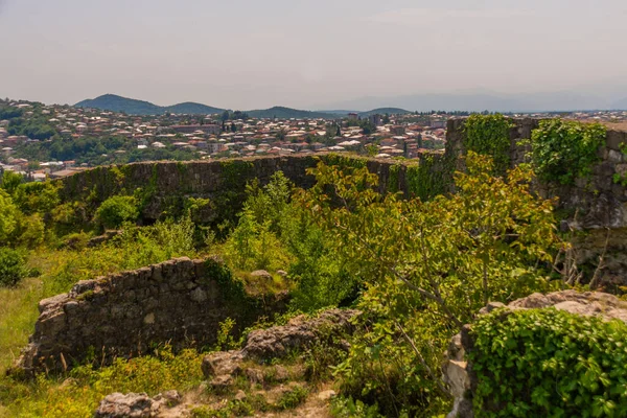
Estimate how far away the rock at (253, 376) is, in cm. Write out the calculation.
Edge pixels: (245, 374), (263, 374)
True size ≈ 25.6 cm
Apparent size = 263 - 245 = 18 px
Focal length ≈ 430 px
Distance from the camera = focal length * true size / apparent size = 430 * 25.6 / 18 = 611.6 cm
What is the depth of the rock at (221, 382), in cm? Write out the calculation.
Edge pixels: (208, 385), (234, 380)
True size ≈ 37.0 cm
Apparent size = sqrt((234 - 208)^2 + (385 - 380)^2) = 26 px
Distance from the camera = focal length * true size / apparent size = 430 * 37.0 / 26 = 611.9 cm
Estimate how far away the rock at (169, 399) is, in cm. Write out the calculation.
Edge pixels: (154, 400), (181, 395)
True size ≈ 36.0 cm
Apparent size = sqrt((181 - 154)^2 + (400 - 395)^2) = 27 px
Distance from the camera = focal length * true size / apparent size = 430 * 36.0 / 27 = 573.3 cm
